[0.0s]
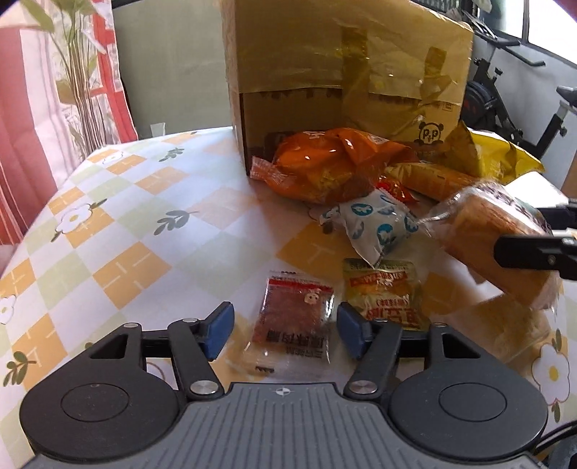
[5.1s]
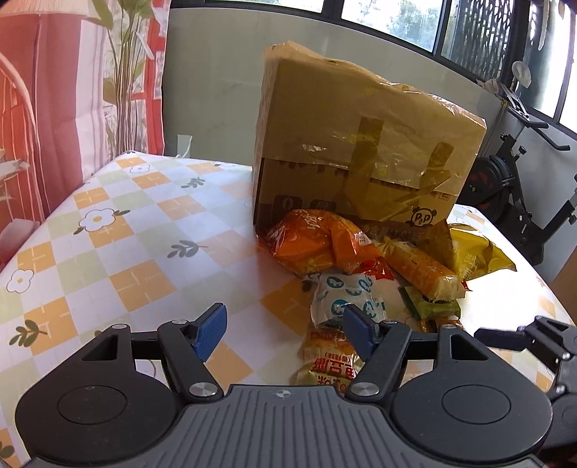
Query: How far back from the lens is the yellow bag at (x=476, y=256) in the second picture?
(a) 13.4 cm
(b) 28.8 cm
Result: b
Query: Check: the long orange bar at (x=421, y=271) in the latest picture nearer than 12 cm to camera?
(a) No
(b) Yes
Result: a
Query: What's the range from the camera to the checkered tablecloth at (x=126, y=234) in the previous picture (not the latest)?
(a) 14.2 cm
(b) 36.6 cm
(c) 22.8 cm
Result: c
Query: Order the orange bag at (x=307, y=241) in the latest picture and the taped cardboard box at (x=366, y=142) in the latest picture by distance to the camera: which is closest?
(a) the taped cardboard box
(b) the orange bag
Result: b
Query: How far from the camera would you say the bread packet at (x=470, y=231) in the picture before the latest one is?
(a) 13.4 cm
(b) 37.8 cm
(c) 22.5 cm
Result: a
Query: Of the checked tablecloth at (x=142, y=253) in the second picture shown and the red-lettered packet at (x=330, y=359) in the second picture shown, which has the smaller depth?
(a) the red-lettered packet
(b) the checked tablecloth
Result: a
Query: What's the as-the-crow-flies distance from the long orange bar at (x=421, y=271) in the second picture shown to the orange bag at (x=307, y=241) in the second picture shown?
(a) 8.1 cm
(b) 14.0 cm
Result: b
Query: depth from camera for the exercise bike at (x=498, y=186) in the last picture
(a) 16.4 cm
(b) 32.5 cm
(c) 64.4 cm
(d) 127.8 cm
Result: d
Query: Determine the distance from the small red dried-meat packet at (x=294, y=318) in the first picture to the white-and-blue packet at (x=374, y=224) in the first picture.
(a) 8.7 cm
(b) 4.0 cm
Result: a
